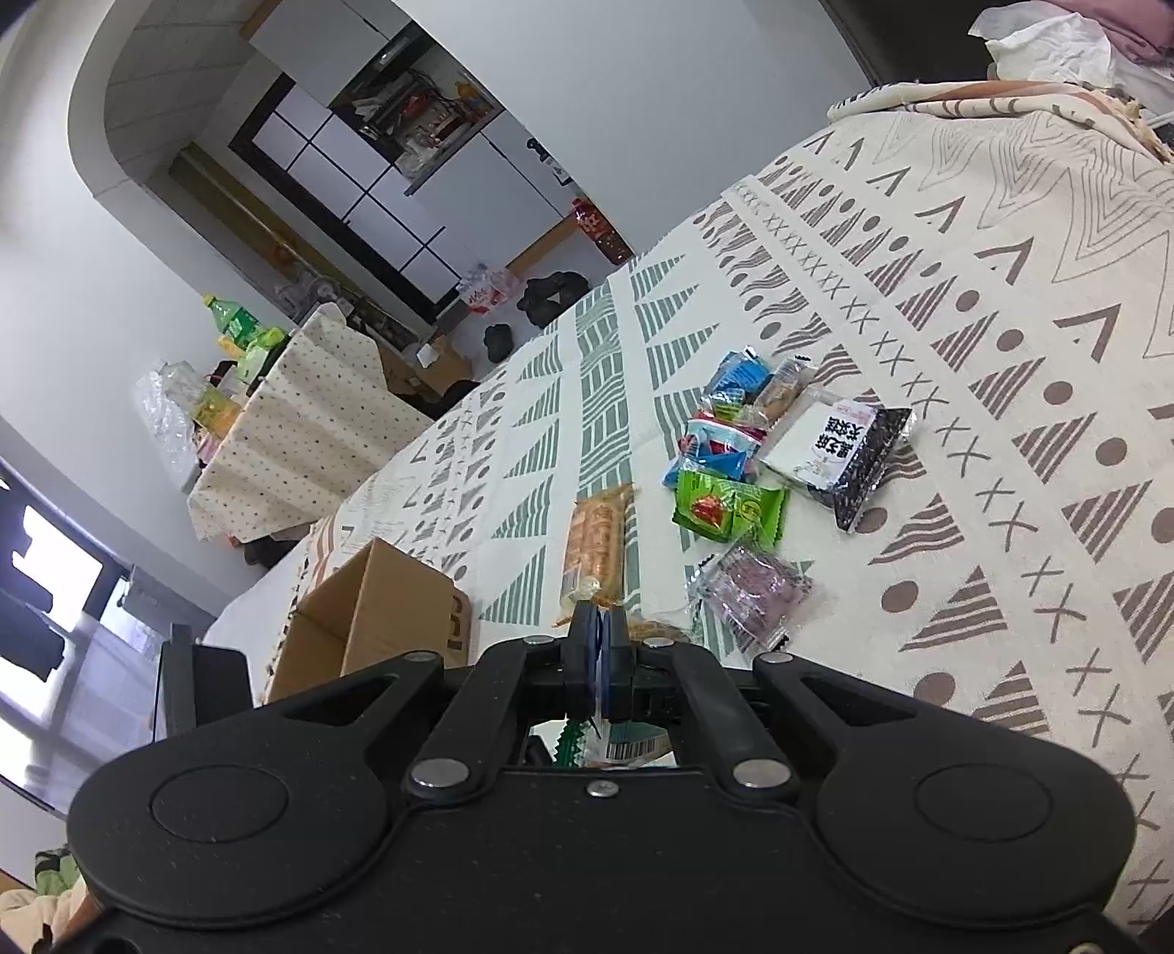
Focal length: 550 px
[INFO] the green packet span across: 32 mm.
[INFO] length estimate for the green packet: 58 mm.
